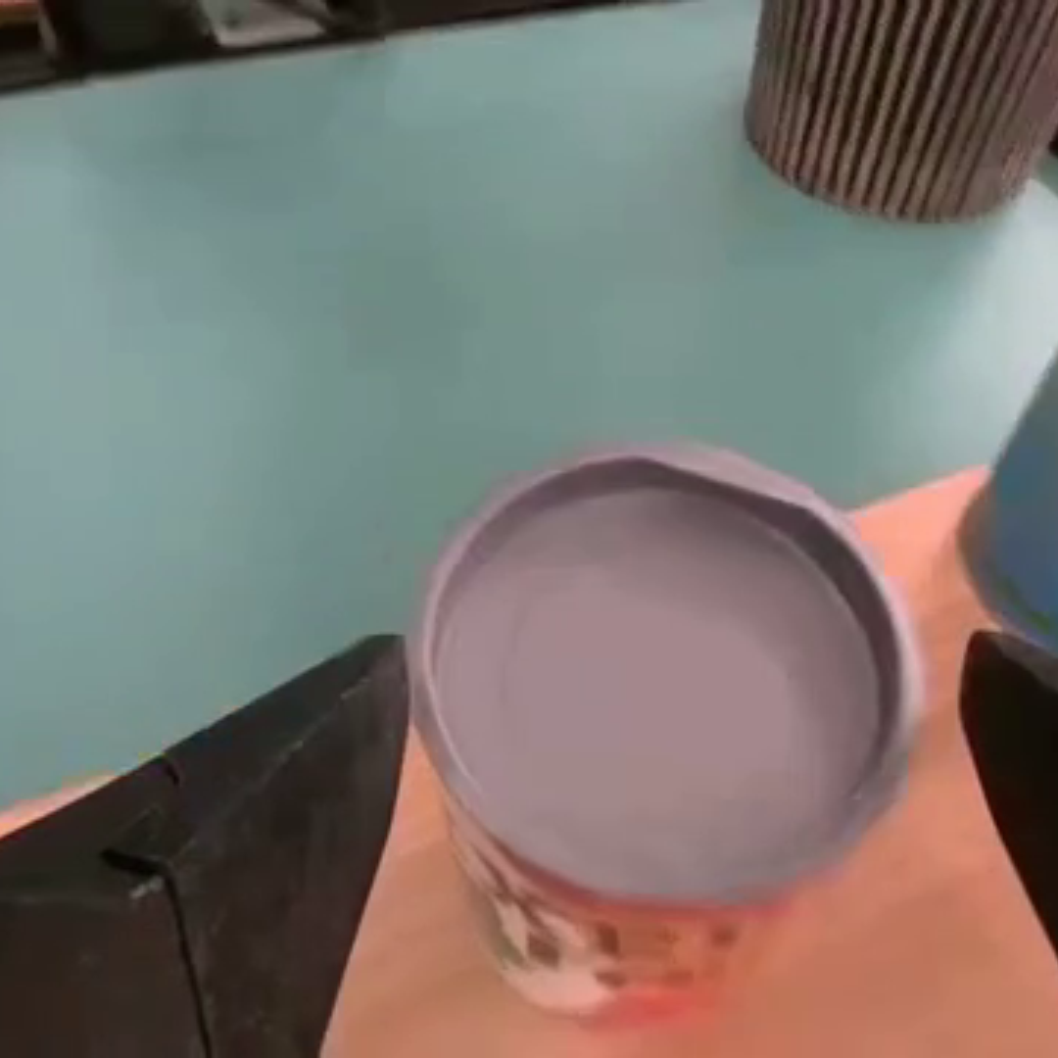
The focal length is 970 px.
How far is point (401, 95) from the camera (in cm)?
40.2
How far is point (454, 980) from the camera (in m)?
0.17
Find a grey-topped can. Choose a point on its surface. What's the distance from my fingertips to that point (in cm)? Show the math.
Where the fingertips would meet: pixel (717, 693), depth ≈ 10.9 cm
Grey-topped can: pixel (662, 674), depth ≈ 11.5 cm
Ahead = object depth - fingertip depth = 11.5 - 10.9 = 0.6 cm
Right of the fingertips ≈ -0.6 cm
Down from the fingertips ≈ -0.1 cm
Total distance = √(ahead² + right² + down²) = √(0.6² + (-0.6)² + (-0.1)²) = 0.9 cm
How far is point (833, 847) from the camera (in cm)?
10.2
